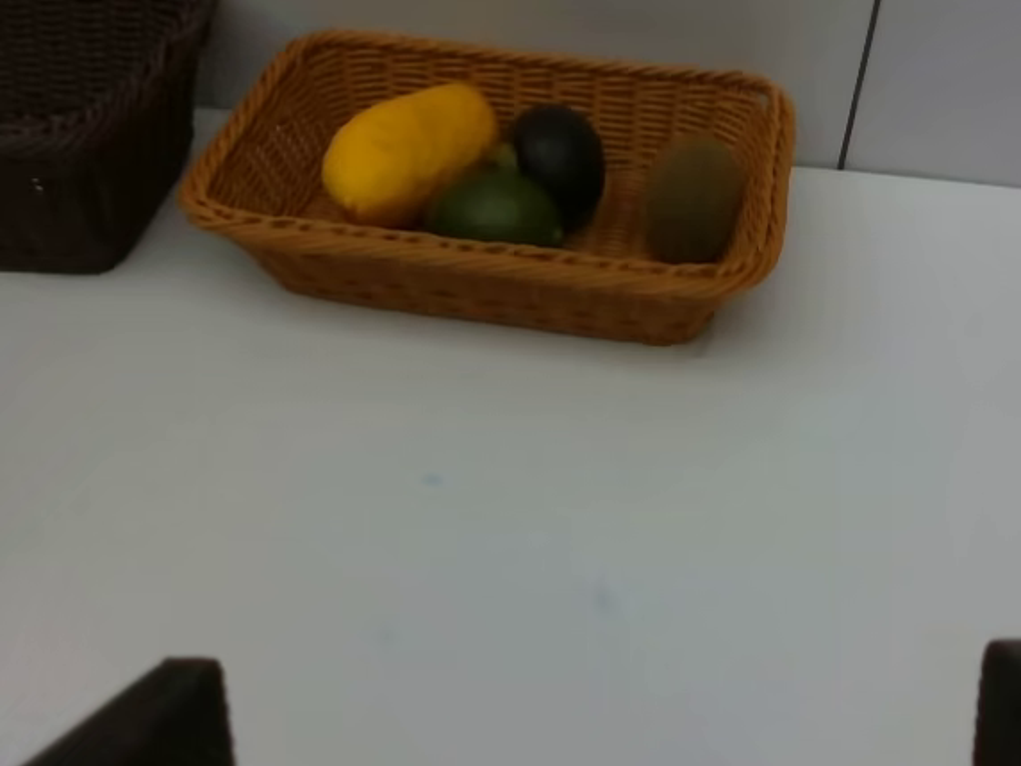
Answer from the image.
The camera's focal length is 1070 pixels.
(1) What is the longest measurement of the orange-tan basket located at 252,190?
Solution: The real-world length of the orange-tan basket located at 252,190 comes to approximately 29.7 cm.
(2) Guess how far the orange-tan basket located at 252,190 is from the lens.
Solution: The orange-tan basket located at 252,190 has a depth from the camera of 57.9 cm.
(3) Estimate the true distance between the brown kiwi located at 697,186 and the dark basket located at 97,66.
Solution: In the real scene, the brown kiwi located at 697,186 and the dark basket located at 97,66 are separated by 39.0 cm, point to point.
